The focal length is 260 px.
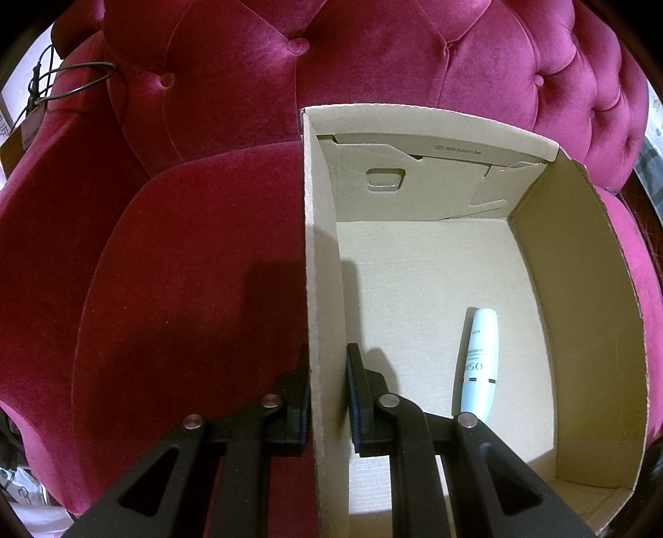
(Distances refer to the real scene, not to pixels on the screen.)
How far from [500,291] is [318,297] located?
0.637 feet

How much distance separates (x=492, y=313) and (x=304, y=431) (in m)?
0.169

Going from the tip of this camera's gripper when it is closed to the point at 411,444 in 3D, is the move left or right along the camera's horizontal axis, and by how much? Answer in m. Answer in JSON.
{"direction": "right", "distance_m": 0.024}

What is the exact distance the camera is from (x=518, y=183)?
172mm

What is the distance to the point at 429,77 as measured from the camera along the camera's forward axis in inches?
8.48

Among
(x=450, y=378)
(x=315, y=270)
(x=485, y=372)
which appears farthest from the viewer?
(x=450, y=378)

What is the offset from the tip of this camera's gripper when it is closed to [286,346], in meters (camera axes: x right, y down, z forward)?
(-0.028, 0.010, 0.054)

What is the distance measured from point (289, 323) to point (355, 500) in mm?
146

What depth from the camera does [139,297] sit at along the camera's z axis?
0.686ft

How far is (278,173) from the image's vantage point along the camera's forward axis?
0.893ft

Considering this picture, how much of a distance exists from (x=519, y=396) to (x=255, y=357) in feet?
0.724

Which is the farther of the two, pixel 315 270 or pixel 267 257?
pixel 267 257

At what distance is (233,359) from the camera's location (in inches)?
7.14

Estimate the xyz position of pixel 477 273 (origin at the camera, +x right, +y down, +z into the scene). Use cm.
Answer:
(13.7, -1.2, 20.1)

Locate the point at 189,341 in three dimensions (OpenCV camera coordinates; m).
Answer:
(-0.113, 0.046, 0.188)

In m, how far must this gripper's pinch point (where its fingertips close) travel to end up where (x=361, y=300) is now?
0.076

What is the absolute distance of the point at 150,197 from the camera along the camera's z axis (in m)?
0.280

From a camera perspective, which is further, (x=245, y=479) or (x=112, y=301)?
(x=112, y=301)

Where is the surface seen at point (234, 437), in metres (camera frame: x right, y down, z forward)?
(-0.026, 0.043, 0.060)

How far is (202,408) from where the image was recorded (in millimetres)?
164

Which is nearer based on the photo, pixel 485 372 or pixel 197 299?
pixel 485 372

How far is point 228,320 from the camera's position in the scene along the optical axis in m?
0.195

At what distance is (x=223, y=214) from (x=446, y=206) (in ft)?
0.725

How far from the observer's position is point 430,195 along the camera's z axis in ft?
0.640

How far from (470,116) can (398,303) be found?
0.496 feet

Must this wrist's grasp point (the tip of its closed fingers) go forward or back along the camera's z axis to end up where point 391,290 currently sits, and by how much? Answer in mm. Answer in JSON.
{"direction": "forward", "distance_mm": 68}

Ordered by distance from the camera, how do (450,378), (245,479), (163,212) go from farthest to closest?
(163,212), (450,378), (245,479)
